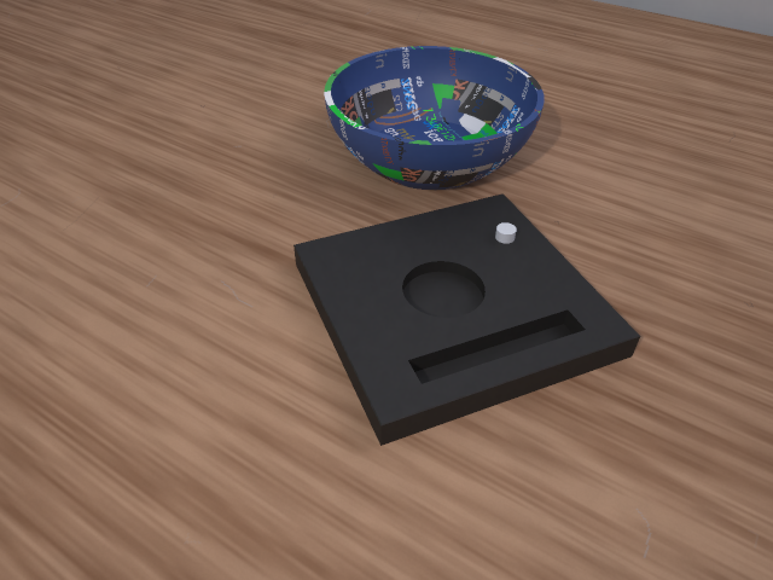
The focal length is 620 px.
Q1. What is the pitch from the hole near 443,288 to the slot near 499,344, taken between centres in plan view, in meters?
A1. 0.04 meters.

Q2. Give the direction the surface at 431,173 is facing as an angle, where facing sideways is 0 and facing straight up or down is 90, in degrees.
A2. 27°.

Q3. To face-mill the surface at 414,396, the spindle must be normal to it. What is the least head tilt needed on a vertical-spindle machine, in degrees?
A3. 0°.

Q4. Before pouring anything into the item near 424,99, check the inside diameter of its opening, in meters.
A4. 0.13 meters.

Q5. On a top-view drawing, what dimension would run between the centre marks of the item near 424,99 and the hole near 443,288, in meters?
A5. 0.15 meters.

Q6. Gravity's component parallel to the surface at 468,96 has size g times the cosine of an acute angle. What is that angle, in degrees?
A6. 33°.

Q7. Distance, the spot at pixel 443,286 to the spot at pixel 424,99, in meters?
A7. 0.20 meters.

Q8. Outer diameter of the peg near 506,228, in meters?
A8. 0.01 meters.

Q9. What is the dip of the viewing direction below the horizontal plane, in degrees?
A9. 43°.

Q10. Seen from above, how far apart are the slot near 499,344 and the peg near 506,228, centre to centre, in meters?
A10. 0.08 meters.

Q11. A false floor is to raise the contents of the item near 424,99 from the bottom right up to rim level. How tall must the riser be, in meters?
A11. 0.04 meters.

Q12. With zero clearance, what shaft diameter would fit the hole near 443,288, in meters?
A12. 0.04 meters.

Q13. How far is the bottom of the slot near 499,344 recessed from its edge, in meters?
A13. 0.01 meters.

